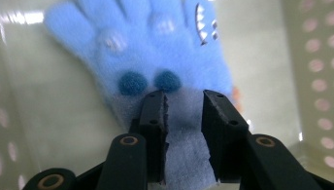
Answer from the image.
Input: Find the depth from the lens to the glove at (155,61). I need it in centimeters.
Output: Looks like 9.4 centimeters.
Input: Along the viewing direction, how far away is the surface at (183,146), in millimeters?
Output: Looks like 97 millimeters.
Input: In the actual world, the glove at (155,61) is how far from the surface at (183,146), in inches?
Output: That's roughly 1.6 inches.
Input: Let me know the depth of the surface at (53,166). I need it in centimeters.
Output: 11.5 centimeters from the camera.
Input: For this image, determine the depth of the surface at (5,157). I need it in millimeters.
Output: 91 millimeters.
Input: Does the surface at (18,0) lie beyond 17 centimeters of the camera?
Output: no
